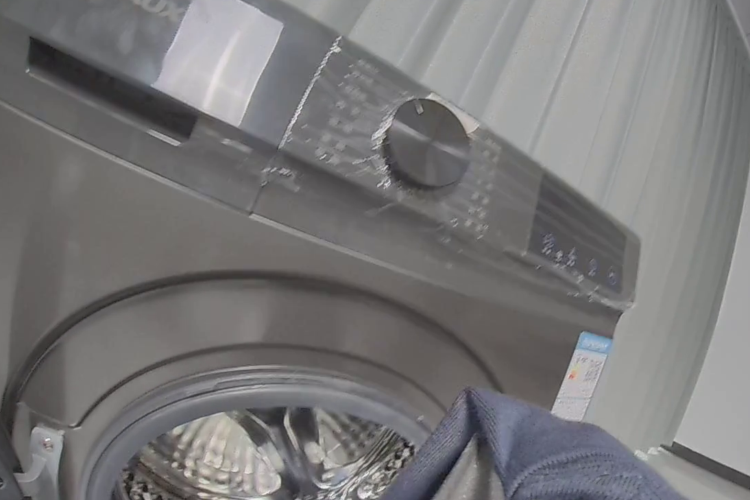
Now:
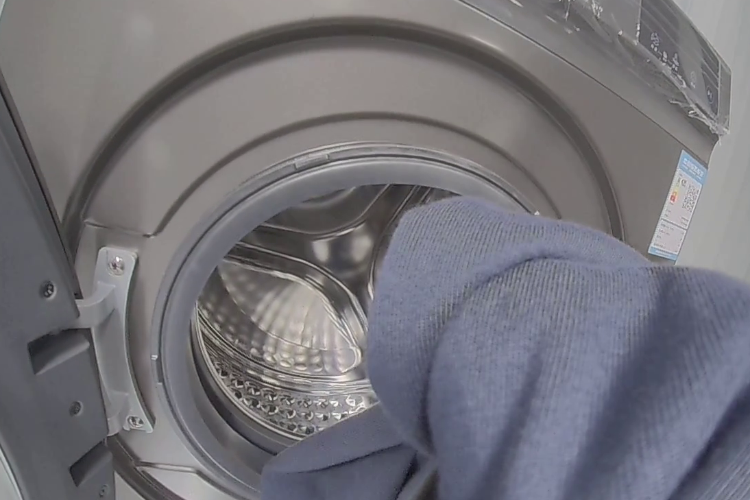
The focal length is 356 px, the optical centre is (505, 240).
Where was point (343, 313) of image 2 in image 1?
[262, 446]
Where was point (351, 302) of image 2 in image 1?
[269, 436]
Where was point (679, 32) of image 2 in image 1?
[579, 222]
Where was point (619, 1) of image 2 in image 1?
[508, 213]
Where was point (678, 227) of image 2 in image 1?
[579, 398]
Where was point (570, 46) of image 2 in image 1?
[450, 270]
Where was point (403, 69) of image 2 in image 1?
[282, 306]
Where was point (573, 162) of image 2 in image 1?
[458, 367]
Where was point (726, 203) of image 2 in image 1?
[667, 312]
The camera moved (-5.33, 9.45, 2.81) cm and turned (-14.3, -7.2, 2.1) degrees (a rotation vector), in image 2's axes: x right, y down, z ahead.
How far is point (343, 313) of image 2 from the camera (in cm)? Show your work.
In image 1: (262, 446)
Lens distortion: too large to triangulate
Depth ≈ 50.7 cm
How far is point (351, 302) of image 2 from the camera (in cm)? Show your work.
In image 1: (269, 436)
Lens distortion: too large to triangulate
Depth ≈ 50.9 cm
